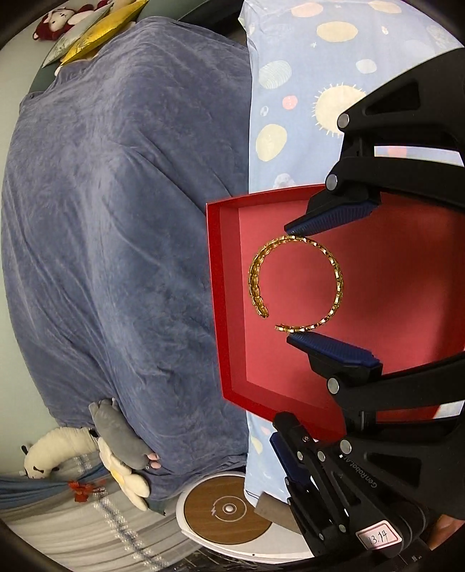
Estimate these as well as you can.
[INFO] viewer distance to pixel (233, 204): 22.0 centimetres
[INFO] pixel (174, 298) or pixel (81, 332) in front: pixel (174, 298)
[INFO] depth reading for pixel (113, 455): 76.0 centimetres
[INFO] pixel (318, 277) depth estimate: 20.2 centimetres
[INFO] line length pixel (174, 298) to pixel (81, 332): 56.4 centimetres
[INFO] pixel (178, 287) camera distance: 63.1 centimetres
